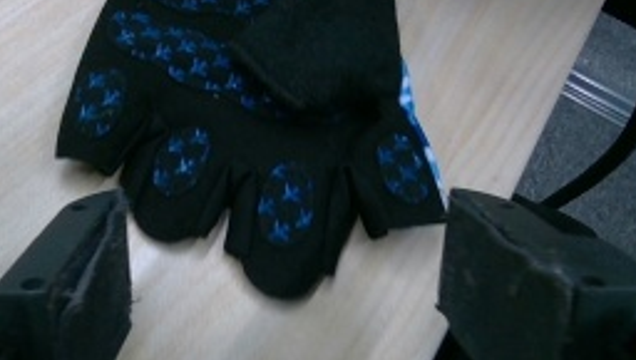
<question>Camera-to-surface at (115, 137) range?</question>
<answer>approximately 11.6 centimeters</answer>
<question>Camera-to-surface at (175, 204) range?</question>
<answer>approximately 11.7 centimeters</answer>
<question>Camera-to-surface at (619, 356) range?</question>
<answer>approximately 6.9 centimeters</answer>
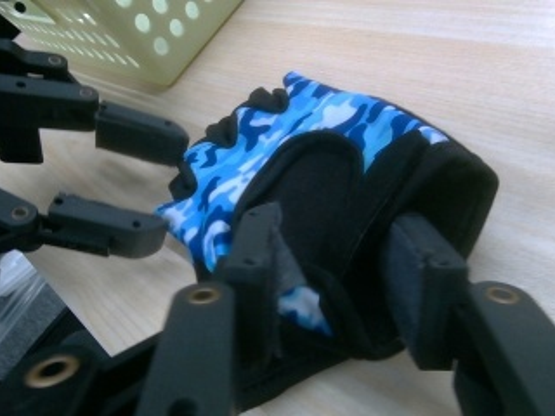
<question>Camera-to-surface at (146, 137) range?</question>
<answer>approximately 17.3 centimeters</answer>
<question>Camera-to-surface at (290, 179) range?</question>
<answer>approximately 13.1 centimeters</answer>
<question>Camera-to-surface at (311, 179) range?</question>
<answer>approximately 12.8 centimeters</answer>
